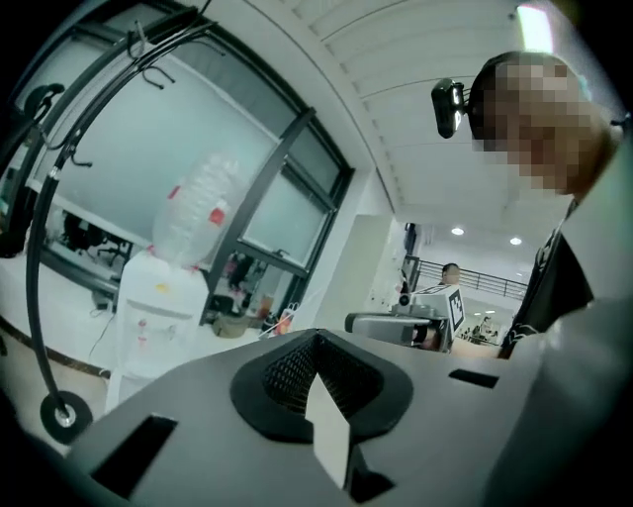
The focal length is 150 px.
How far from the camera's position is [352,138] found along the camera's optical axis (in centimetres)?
137.6

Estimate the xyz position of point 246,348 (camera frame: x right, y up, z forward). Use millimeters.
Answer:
(-40, -54, 74)

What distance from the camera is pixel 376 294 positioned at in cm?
124.6

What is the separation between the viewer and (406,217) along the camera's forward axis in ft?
7.468

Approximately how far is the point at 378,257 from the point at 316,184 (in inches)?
35.54

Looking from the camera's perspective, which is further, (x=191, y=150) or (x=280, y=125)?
(x=280, y=125)

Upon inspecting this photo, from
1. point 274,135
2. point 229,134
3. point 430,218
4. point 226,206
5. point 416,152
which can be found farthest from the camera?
point 430,218

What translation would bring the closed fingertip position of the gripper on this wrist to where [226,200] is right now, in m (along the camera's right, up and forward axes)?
(-0.338, 0.257, 0.379)

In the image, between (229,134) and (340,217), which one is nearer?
(229,134)

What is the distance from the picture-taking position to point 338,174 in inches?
69.75

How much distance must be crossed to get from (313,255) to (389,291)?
0.913 m

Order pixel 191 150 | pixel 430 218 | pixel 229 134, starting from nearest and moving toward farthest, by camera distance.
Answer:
1. pixel 191 150
2. pixel 229 134
3. pixel 430 218

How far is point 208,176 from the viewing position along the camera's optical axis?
1.351 feet

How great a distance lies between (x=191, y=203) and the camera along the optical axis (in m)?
0.397

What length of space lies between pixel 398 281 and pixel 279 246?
1.467 m

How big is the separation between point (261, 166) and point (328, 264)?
105.8 centimetres

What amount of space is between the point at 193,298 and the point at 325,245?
129.2cm

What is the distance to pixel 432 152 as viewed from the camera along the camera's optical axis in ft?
4.217

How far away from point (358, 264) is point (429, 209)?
1931 mm

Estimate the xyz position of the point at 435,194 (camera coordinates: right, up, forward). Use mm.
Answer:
(1808, 911, 1793)

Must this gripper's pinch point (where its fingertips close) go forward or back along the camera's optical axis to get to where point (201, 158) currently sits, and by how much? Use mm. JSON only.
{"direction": "forward", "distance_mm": 283}

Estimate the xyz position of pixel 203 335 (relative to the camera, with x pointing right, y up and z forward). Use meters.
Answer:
(-0.710, -0.509, 0.751)

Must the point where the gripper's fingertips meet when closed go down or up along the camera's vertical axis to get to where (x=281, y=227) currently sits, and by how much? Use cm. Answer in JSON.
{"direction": "up", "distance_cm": 30.0}

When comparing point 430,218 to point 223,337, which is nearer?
point 223,337

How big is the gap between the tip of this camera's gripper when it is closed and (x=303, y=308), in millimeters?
1387

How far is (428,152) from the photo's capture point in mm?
1313

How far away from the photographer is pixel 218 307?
1117mm
